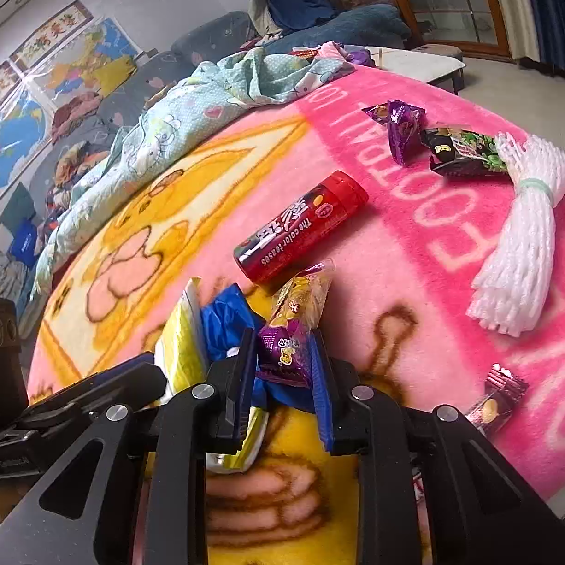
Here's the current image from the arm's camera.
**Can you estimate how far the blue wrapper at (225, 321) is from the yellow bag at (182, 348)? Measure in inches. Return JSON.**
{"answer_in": 1.1}

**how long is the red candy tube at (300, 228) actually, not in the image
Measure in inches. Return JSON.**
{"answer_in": 3.6}

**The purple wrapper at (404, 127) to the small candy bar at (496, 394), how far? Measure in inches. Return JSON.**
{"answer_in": 7.3}

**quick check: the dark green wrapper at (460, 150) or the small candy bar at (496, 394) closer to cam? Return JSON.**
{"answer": "small candy bar"}

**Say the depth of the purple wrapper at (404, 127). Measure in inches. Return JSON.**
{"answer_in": 7.1}

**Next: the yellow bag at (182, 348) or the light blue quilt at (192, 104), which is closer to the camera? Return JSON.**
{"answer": "yellow bag"}

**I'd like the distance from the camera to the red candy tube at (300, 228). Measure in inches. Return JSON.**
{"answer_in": 6.7}

